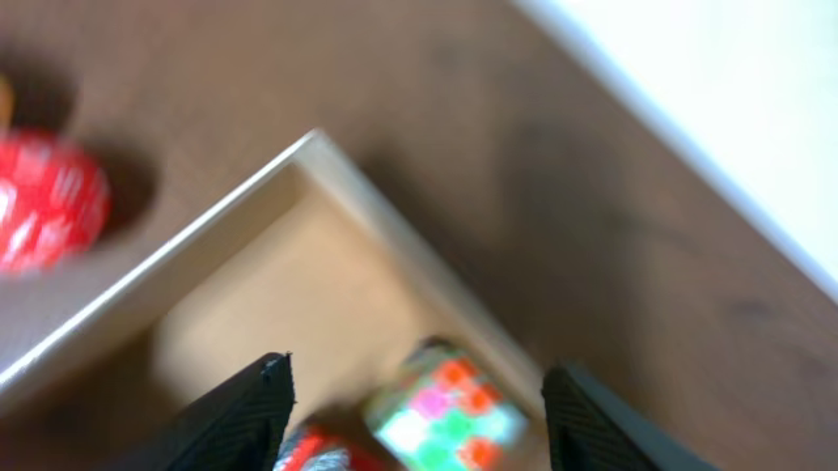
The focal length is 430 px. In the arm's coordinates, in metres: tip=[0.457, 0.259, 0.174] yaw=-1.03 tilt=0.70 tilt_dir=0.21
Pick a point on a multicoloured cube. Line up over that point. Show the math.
Multicoloured cube: at (443, 419)
Spot straight below the gripper: (339, 351)
Offset right in the picture ≈ 0.049 m
Offset up in the picture ≈ -0.032 m
Picture right, in the arm's axes = (cos(yaw), sin(yaw)) = (cos(-1.03), sin(-1.03)) = (0.515, -0.857)
Picture up, in the arm's axes = (-sin(yaw), cos(yaw)) = (0.857, 0.515)
Move = offset right * picture right + offset up * picture up = 0.049 * (0.515, -0.857) + (-0.032) * (0.857, 0.515) = (-0.002, -0.058) m
Target = tip + move = (0.457, 0.259) + (-0.002, -0.058) = (0.455, 0.201) m
Distance to move = sqrt((-0.002)^2 + (-0.058)^2) = 0.058 m
Lined up before the move (within 0.02 m)? 0.058 >= 0.02, so no
